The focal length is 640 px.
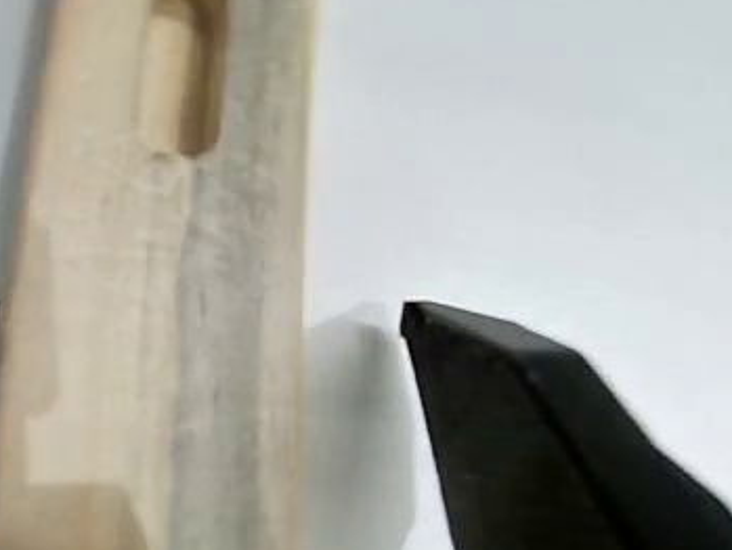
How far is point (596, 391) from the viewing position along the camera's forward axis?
7.1 cm

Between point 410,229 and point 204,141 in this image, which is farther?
point 410,229

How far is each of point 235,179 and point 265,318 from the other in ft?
0.064

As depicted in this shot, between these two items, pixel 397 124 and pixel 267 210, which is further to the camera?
pixel 397 124

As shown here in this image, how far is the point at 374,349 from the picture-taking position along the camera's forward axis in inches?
4.12

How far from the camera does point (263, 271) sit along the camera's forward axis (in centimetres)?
8.3

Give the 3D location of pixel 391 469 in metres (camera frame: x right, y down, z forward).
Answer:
(0.004, 0.030, 0.100)

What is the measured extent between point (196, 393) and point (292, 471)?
1.5 centimetres

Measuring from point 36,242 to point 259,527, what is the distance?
1.75 inches

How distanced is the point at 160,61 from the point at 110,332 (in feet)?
0.137

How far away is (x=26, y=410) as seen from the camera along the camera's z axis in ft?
0.224

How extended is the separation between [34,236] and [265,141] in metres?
0.034

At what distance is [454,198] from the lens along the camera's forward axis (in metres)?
0.113

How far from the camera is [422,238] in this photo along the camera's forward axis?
0.360 ft

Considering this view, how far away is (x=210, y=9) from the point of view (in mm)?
95

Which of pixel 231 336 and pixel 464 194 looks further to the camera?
pixel 464 194

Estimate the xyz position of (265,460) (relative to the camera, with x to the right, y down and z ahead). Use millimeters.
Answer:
(-12, 22, 76)

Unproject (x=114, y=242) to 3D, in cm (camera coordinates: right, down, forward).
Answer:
(-3.2, -0.4, 7.8)

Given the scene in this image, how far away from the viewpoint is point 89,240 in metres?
0.077

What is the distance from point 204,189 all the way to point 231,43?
0.024 meters

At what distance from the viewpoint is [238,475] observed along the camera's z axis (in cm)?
7.4
